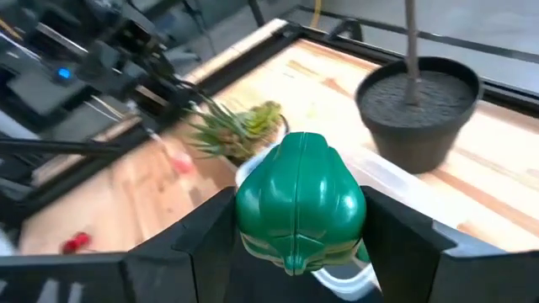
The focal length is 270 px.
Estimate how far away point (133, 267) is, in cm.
4.0
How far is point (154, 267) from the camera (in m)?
0.046
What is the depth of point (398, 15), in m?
2.338
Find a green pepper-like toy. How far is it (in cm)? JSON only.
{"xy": [301, 202], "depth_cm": 8.2}
